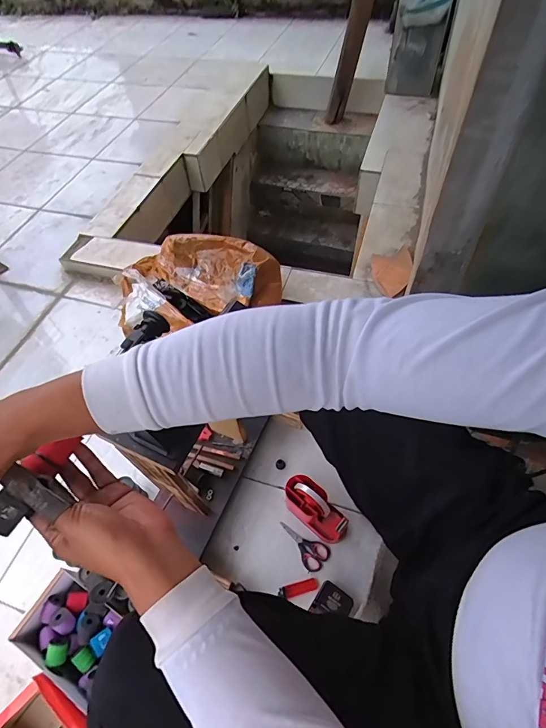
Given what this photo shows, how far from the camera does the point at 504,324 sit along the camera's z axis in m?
0.231

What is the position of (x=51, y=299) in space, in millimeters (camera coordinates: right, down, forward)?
(-758, -221, 1332)

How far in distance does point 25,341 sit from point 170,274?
52.4 centimetres

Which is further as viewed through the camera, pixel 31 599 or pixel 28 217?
pixel 28 217

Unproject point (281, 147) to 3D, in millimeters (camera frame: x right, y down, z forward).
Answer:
(50, -1324, 2386)

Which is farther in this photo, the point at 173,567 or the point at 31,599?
the point at 31,599

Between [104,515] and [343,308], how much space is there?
286 mm

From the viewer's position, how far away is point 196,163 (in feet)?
5.743

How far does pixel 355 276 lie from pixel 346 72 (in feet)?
4.978

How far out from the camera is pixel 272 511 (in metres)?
0.886

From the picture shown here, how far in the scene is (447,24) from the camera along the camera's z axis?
1.738 metres

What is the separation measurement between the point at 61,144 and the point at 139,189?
0.788 m

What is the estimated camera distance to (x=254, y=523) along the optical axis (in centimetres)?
87.1

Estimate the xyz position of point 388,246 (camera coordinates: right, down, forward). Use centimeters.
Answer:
(38.8, -39.6, 131.5)

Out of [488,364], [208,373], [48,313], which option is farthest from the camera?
[48,313]

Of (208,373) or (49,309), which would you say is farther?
(49,309)

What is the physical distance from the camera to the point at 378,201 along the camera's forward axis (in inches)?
56.20

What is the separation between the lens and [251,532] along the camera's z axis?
861mm

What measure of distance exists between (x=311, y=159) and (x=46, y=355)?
198.3cm

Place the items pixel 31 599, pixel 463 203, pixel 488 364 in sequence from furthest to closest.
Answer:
pixel 31 599 → pixel 463 203 → pixel 488 364

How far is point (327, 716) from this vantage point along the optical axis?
329mm

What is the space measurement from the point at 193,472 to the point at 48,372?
2.023 ft

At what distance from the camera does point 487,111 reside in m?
0.545
